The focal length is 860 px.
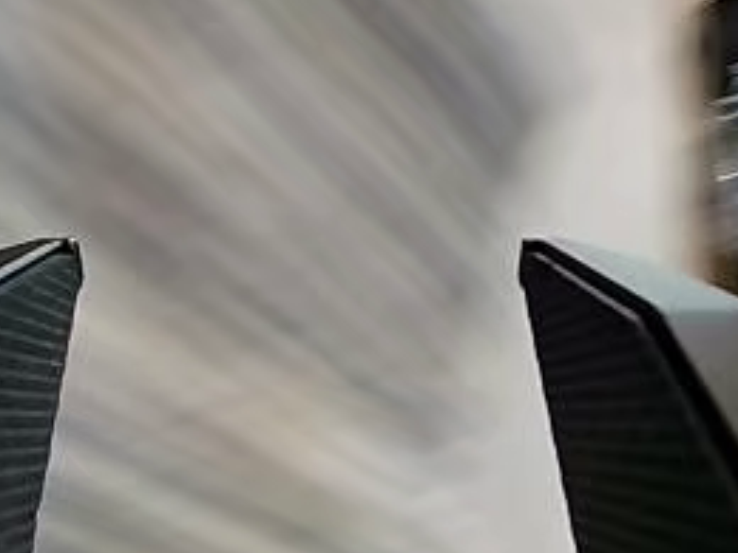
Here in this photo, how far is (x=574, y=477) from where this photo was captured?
0.09m

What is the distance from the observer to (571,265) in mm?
87

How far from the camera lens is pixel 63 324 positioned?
95mm

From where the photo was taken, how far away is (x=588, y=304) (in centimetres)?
8.0

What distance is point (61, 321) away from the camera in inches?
3.76

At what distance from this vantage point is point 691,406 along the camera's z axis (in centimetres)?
6.4
